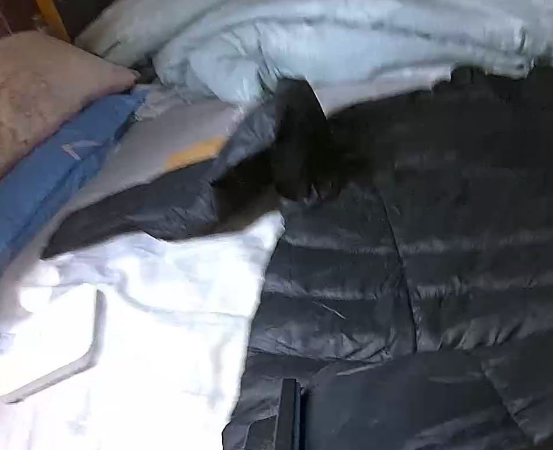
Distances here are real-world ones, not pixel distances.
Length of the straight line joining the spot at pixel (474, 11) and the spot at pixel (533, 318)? approx. 56.0 cm
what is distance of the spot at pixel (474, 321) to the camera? approx. 15.2 cm
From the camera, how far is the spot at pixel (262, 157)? approx. 28.3 cm
